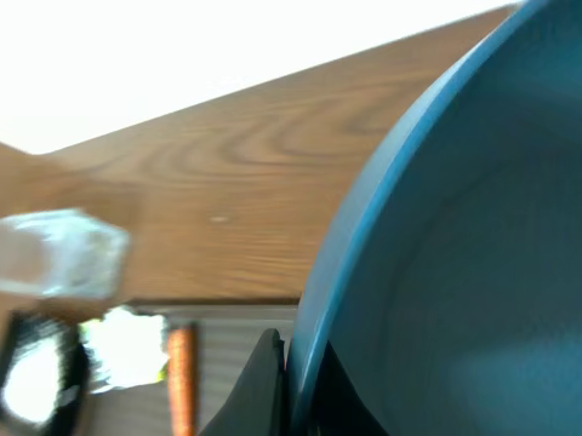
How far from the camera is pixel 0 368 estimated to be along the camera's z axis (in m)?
0.722

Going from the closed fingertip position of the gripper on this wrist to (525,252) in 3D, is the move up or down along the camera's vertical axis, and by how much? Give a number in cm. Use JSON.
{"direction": "up", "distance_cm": 2.3}

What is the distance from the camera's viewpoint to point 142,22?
1.562 ft

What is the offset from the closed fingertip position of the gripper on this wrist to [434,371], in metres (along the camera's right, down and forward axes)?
(0.048, 0.014, 0.030)

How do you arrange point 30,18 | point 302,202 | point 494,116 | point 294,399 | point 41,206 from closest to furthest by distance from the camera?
point 294,399, point 494,116, point 302,202, point 30,18, point 41,206

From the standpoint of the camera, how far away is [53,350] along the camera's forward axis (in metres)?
0.672

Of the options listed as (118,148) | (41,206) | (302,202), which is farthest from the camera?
(41,206)

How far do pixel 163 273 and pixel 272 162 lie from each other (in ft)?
0.757

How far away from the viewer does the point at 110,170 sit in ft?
2.483

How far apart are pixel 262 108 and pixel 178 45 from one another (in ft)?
0.447

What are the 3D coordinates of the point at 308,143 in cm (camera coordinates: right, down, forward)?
(2.1, -9.1, 48.2)

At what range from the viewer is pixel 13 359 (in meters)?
0.736

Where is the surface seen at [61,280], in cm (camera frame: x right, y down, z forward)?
(-32.8, 8.9, 55.0)

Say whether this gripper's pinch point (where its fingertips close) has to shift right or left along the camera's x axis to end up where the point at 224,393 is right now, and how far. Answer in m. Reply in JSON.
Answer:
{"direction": "left", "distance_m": 0.071}

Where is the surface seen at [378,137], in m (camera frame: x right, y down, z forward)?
(0.094, -0.087, 0.426)

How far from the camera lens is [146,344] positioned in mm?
504

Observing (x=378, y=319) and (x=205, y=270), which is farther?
(x=205, y=270)

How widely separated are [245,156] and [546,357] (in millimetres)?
453

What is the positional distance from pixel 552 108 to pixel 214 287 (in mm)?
442

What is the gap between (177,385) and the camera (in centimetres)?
45.4

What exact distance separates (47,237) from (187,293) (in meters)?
0.459

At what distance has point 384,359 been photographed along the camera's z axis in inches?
4.58

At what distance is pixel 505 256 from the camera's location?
0.411ft

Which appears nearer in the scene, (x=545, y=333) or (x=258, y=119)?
(x=545, y=333)

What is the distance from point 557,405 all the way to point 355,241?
0.122 metres

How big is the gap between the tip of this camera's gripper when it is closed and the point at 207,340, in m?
0.410
